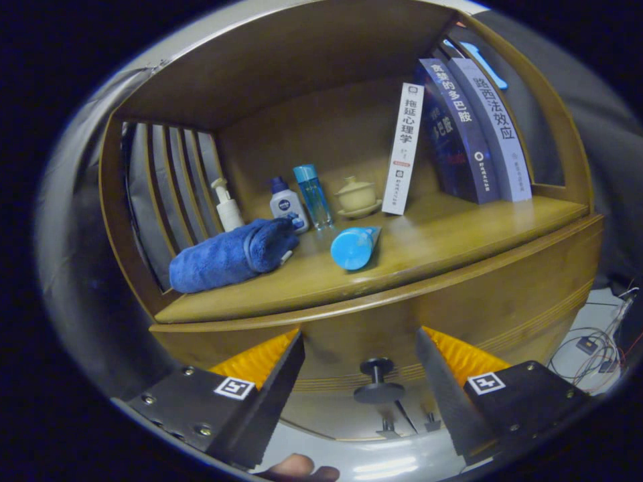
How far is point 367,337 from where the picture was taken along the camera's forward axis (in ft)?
0.43

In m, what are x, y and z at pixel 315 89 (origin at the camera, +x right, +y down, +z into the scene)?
(-0.036, -0.408, 0.396)

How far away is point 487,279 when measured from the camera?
0.352ft

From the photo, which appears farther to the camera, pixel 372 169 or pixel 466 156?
pixel 372 169

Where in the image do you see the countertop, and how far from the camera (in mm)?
(463, 234), 155 mm

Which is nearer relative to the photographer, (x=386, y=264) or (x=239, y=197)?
(x=386, y=264)

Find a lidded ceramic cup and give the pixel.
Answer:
(356, 195)

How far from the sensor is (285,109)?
42.8cm

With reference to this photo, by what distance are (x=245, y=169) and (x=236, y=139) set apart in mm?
98

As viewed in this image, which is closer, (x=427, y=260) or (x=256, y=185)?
(x=427, y=260)

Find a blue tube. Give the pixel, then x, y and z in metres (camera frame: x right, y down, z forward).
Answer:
[354,246], at (0.024, 0.004, 0.159)

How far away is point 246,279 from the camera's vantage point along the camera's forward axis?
23.8 cm

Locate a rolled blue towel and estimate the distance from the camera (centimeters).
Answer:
[231,256], 22.6 centimeters

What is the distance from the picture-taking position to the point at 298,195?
1.514 feet

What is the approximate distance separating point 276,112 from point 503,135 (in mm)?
470

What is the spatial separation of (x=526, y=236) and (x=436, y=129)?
26.3cm

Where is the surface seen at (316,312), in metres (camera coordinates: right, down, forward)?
(-0.005, 0.054, 0.138)

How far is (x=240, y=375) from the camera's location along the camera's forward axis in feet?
0.26

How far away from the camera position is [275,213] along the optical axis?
428 mm

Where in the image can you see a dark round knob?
[376,379]

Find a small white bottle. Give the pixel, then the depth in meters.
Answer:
(287, 205), 0.422 meters

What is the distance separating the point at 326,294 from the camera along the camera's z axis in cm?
14.9

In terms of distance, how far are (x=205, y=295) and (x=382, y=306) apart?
21.4cm
